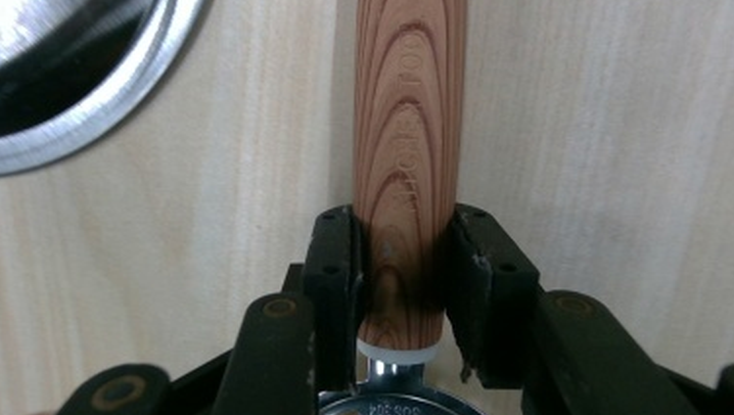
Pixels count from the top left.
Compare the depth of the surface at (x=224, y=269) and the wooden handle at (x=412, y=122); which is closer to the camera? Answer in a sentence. In the depth comparison of the surface at (x=224, y=269) and the wooden handle at (x=412, y=122), the closer one is the wooden handle at (x=412, y=122).
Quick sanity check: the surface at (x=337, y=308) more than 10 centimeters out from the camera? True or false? False.
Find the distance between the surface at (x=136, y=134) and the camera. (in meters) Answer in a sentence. The surface at (x=136, y=134) is at a depth of 0.11 meters.
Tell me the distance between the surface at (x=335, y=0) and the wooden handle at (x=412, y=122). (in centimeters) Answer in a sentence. The vector from the surface at (x=335, y=0) to the wooden handle at (x=412, y=122) has a length of 4 centimeters.
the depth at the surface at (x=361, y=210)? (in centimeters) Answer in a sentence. The range from the camera to the surface at (x=361, y=210) is 9 centimeters.
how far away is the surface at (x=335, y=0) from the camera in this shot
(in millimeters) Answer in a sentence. From the lens, the surface at (x=335, y=0) is about 101 millimeters away.
